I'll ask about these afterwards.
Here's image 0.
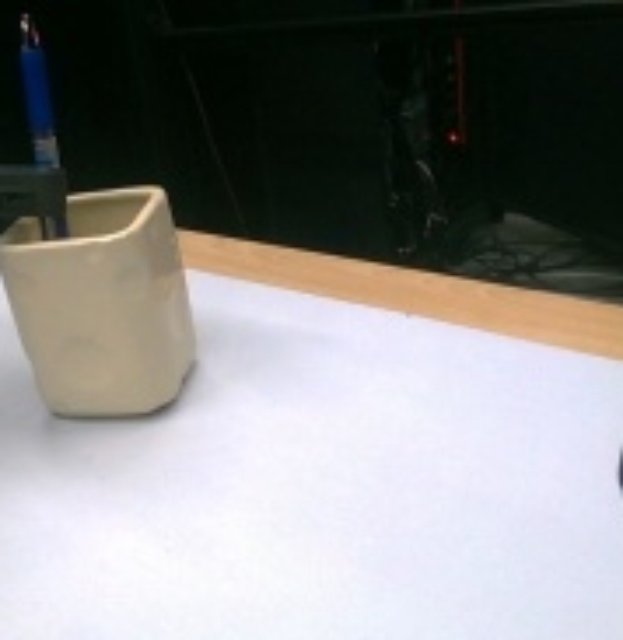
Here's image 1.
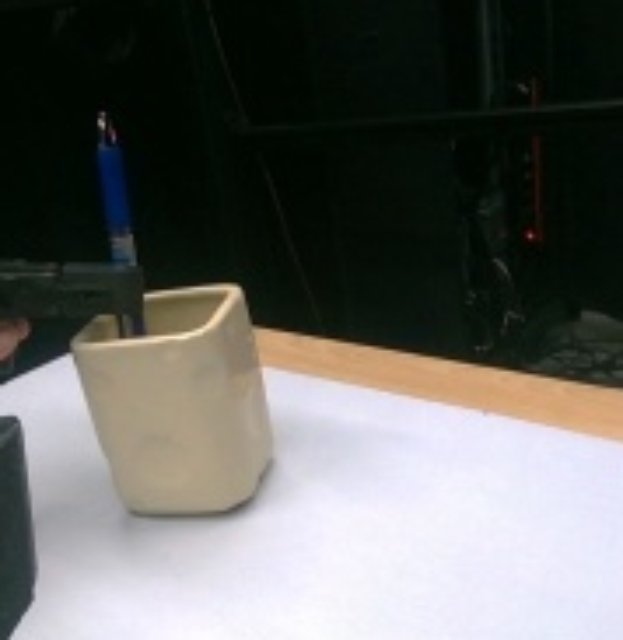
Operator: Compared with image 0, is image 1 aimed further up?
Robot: yes
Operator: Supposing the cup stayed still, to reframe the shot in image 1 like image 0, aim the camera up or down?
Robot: down
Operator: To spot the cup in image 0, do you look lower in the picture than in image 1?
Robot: no
